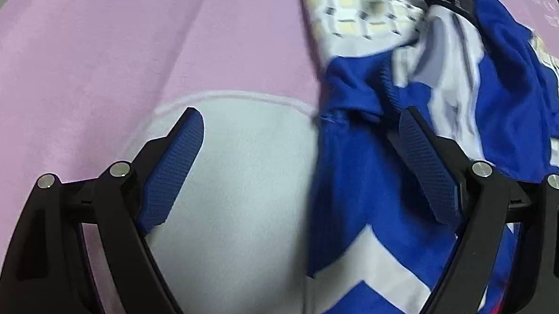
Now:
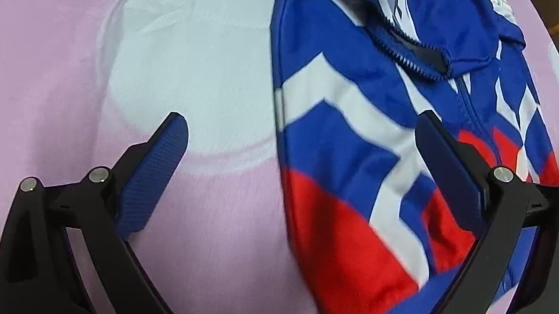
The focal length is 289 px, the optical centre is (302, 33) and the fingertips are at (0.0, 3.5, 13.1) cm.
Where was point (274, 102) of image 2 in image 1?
[303, 291]
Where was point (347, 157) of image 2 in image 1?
out of view
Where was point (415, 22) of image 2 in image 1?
[483, 140]
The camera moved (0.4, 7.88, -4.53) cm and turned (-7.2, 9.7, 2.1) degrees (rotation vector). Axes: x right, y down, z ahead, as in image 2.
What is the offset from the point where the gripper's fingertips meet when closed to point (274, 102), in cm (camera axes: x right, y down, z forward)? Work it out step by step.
In image 1: (303, 291)
Lens distortion: too large to triangulate
Depth ≈ 17.0 cm
Right of the camera ≈ -1.7 cm
Down from the camera ≈ 4.2 cm
From the fingertips = (right, down, depth) - fingertips = (-1.7, 4.2, 17.0) - (0.0, 3.5, 13.1) = (-1.7, 0.7, 3.9) cm
Is that point where the fingertips would close? no
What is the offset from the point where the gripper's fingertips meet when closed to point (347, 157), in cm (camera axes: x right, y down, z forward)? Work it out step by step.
In image 1: out of view, so can't triangulate
Depth ≈ 15.5 cm
Right of the camera ≈ 2.6 cm
Down from the camera ≈ 7.2 cm
From the fingertips = (right, down, depth) - fingertips = (2.6, 7.2, 15.5) - (0.0, 3.5, 13.1) = (2.6, 3.7, 2.4) cm
Is that point where the fingertips would close? no
